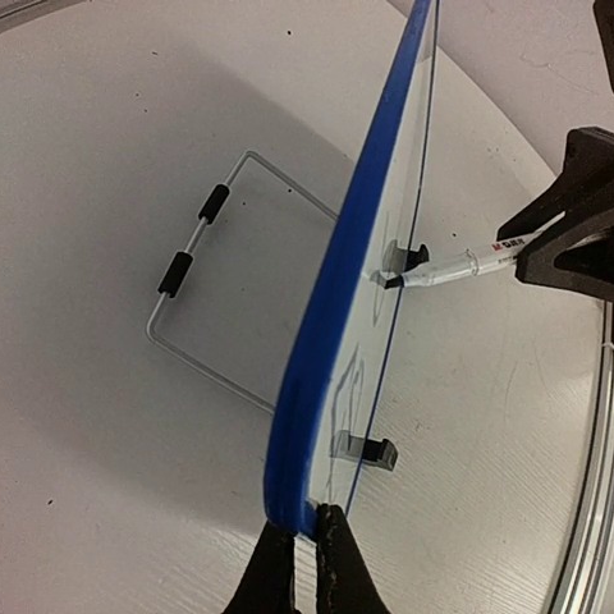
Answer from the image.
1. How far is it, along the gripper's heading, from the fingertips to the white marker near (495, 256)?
The white marker near (495, 256) is 0.08 m ahead.
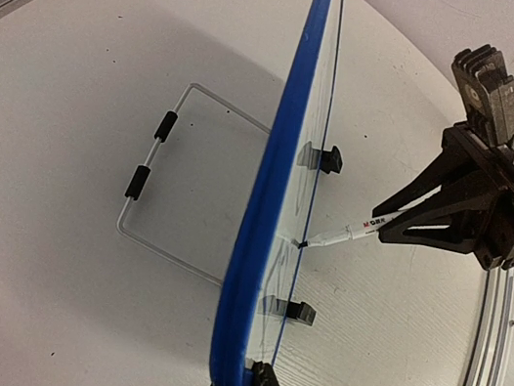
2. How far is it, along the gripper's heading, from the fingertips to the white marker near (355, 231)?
The white marker near (355, 231) is 0.12 m ahead.
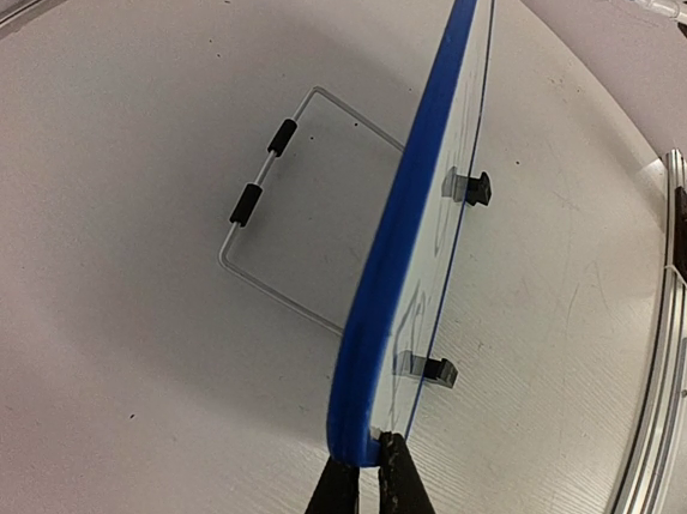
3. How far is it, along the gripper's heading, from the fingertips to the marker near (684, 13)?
The marker near (684, 13) is 0.10 m ahead.
